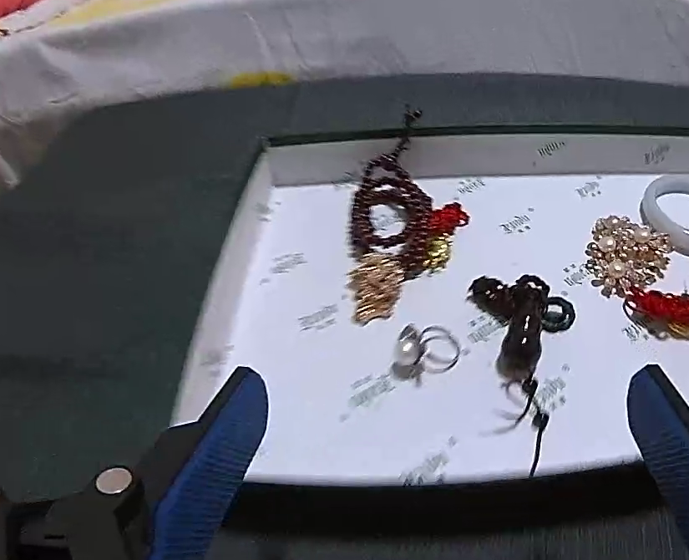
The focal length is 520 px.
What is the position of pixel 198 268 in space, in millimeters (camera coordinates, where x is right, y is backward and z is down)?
(-81, -277, -5)

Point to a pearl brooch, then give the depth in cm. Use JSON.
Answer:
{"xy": [625, 251], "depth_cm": 23.2}

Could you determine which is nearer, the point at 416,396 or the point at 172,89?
the point at 416,396

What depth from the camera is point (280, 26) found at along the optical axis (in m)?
0.48

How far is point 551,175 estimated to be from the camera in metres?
0.29

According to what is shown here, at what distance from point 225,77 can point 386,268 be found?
37.7 cm

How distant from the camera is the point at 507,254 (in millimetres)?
252

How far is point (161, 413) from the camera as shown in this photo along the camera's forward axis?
214 millimetres

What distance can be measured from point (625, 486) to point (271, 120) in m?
0.37

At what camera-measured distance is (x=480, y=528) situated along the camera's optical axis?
0.530ft

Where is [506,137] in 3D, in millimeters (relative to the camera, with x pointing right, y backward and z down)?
(94, -284, -84)

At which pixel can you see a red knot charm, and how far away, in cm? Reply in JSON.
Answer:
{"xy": [671, 309], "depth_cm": 19.5}

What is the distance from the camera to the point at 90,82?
0.55 m

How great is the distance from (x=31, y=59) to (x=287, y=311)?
59.3 centimetres

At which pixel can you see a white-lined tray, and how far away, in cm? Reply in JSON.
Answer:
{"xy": [282, 234], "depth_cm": 28.7}

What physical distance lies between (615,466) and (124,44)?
0.62 meters

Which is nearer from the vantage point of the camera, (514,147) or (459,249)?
(459,249)

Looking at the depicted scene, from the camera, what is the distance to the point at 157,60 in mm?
526

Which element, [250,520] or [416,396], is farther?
[416,396]

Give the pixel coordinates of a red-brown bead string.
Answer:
[387, 209]

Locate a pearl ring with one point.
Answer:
(424, 351)

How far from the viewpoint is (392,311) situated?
0.24 metres
